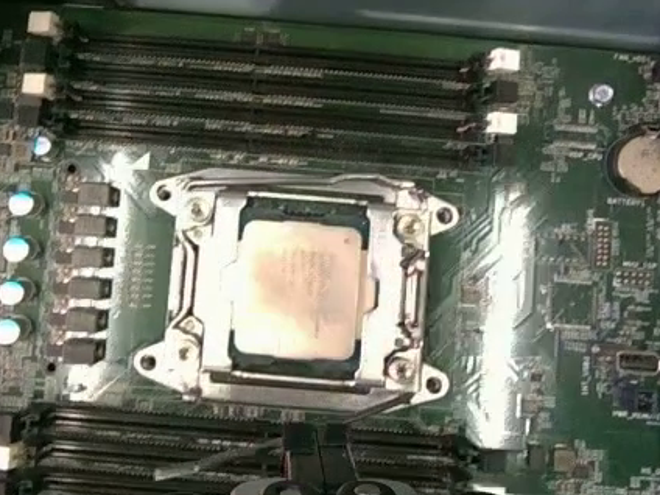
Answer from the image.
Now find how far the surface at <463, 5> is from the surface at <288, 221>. approx 0.088 metres
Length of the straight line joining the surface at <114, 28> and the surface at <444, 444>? I get 0.176 metres.
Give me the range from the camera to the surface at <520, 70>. It's roughly 0.216 metres from the lens.
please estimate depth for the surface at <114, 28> Around 0.201 metres.
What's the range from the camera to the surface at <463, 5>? Around 0.196 metres.
